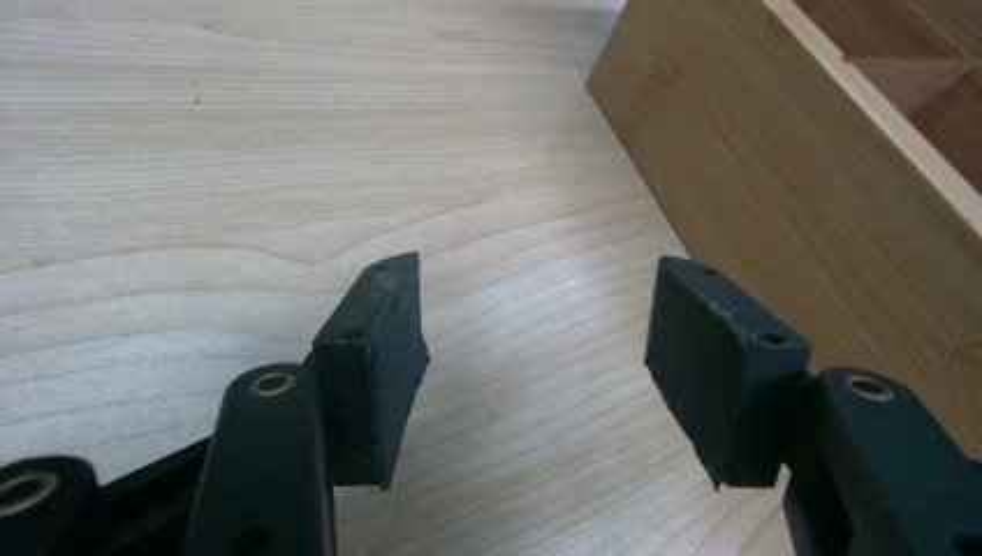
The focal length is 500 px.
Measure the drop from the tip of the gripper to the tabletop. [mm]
38 millimeters
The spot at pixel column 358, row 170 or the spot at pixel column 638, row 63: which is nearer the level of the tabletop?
the spot at pixel column 358, row 170
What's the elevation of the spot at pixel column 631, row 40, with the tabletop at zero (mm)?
31 millimeters
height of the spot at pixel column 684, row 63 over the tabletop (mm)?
43 millimeters
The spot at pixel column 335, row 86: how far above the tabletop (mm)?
0 millimeters
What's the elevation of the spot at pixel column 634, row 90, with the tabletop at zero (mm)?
20 millimeters
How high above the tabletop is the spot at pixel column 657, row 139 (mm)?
16 millimeters
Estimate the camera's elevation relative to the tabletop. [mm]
133 millimeters
